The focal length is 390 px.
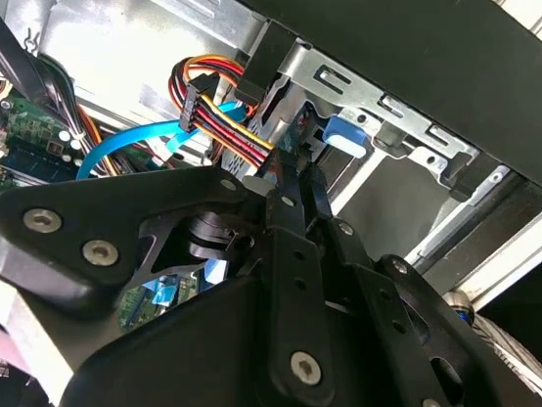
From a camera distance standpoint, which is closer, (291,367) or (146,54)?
(291,367)

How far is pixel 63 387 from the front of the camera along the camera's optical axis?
0.199 ft

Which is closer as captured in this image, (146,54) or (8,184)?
(146,54)

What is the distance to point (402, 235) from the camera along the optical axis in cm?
20.2

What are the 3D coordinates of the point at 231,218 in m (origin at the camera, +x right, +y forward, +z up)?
(-0.011, 0.107, -0.004)

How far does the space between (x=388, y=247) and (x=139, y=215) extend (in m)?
0.161

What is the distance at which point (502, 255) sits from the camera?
42.2 cm

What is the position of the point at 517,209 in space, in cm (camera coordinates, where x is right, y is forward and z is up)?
(9.8, 15.4, -0.3)

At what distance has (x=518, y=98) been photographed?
127 mm

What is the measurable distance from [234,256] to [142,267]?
0.087ft

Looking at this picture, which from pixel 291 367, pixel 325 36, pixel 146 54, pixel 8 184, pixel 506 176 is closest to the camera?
pixel 291 367

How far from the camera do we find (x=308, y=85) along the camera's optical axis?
0.409 feet

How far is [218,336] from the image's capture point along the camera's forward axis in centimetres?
7.0

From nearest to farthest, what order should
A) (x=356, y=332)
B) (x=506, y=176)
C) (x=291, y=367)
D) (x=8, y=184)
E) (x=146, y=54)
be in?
(x=291, y=367) < (x=356, y=332) < (x=506, y=176) < (x=146, y=54) < (x=8, y=184)

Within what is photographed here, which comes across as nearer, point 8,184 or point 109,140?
point 109,140

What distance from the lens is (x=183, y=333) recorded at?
6.7 centimetres

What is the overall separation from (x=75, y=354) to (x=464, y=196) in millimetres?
143

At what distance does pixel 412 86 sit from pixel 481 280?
39.7cm

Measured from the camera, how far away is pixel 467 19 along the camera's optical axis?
11.1cm

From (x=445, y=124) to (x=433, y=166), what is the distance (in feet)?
0.102

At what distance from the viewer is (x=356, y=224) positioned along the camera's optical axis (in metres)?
0.264

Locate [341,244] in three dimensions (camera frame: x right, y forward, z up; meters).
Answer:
(0.022, 0.123, -0.013)

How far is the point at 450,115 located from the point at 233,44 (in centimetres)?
7.4
